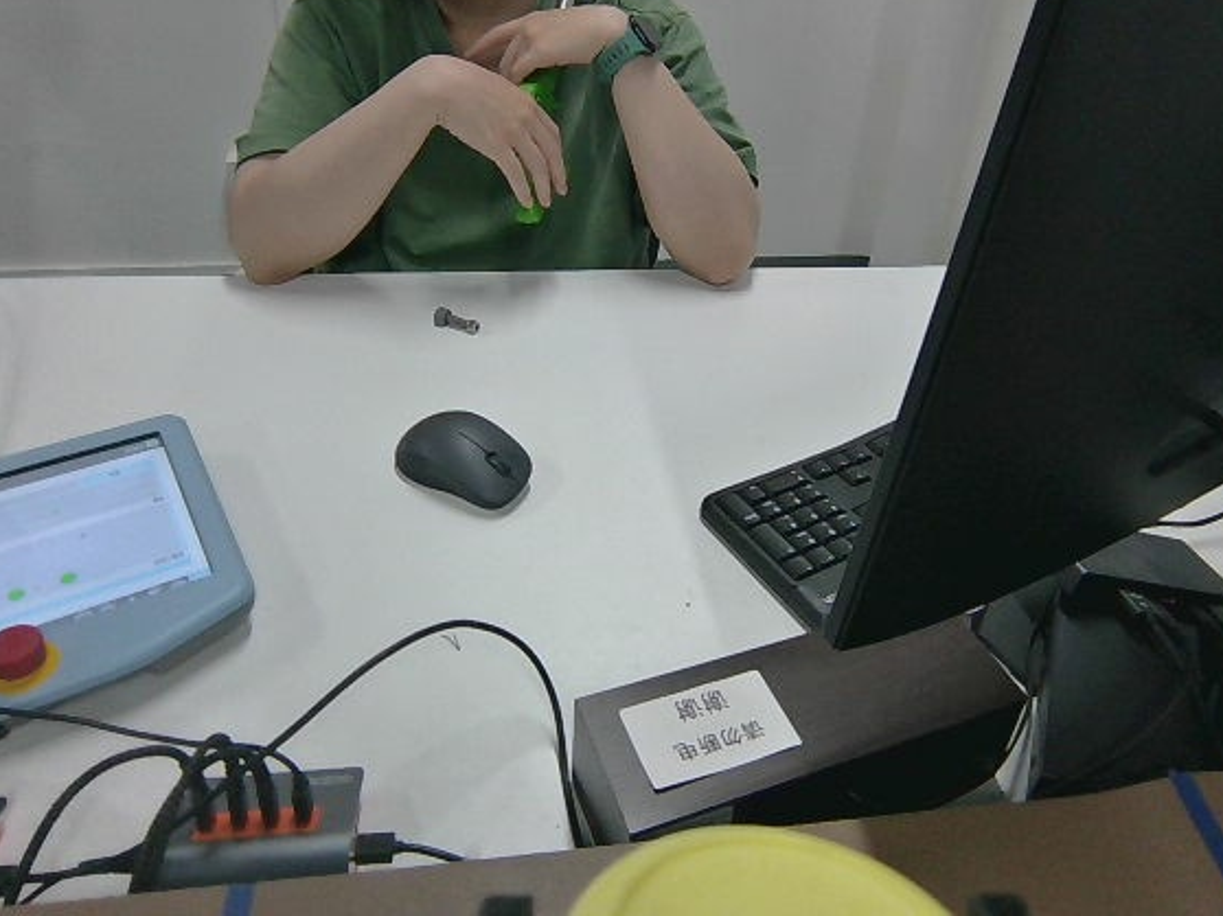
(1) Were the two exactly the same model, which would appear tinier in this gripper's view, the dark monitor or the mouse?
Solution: the mouse
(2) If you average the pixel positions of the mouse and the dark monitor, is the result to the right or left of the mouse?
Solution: right
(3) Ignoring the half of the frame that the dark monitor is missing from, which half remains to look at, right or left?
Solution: right
